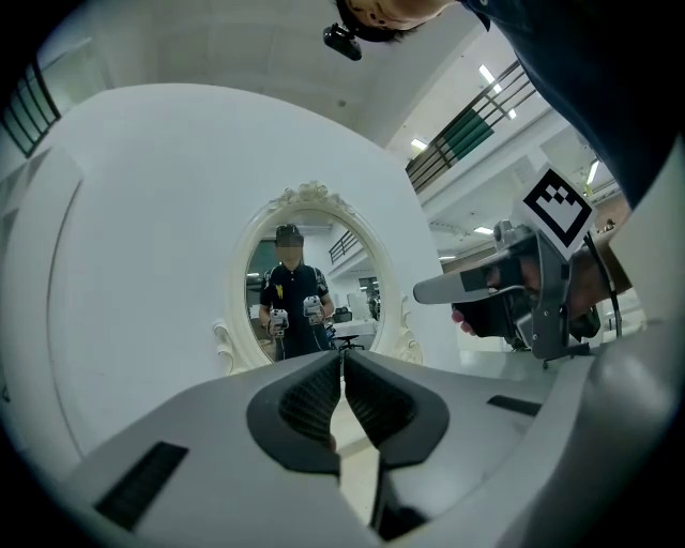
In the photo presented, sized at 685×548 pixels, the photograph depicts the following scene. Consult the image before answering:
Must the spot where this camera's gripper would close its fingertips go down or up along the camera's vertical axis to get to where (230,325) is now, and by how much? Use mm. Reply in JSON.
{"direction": "down", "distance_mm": 85}

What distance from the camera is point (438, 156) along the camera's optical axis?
7.447ft

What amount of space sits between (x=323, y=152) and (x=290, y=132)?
0.256 meters

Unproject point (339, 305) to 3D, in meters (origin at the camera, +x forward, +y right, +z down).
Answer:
(0.568, -0.010, 0.117)

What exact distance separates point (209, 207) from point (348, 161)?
79.2 centimetres

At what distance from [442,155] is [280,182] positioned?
10.022 feet

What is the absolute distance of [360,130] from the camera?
312.4 centimetres

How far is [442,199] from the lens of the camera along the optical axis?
2.339 meters

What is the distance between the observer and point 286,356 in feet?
1.449

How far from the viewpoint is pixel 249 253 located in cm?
44.3

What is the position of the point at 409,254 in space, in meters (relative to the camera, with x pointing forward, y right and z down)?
(0.776, 0.336, -0.093)

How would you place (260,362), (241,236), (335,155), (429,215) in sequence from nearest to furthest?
(260,362) < (241,236) < (335,155) < (429,215)

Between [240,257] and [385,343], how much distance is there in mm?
550

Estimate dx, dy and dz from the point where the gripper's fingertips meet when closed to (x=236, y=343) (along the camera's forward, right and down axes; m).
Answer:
(0.240, -0.279, 0.126)

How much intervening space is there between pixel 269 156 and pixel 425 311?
1025mm

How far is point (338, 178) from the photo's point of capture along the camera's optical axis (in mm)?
756

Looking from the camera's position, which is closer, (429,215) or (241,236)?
(241,236)

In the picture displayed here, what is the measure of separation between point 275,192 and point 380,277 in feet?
1.741

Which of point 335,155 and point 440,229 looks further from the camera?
point 440,229

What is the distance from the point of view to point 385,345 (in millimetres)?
531

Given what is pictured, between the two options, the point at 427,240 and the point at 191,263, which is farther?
the point at 427,240

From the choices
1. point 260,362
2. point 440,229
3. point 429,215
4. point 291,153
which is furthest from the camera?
point 440,229

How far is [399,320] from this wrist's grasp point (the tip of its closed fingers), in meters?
0.513

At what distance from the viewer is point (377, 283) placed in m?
0.626

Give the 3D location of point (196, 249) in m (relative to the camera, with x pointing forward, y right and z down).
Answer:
(0.396, -0.449, -0.070)

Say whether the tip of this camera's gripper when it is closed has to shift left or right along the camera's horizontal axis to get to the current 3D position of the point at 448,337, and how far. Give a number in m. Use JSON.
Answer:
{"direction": "right", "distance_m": 0.533}

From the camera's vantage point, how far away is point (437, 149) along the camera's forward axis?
2.246 metres
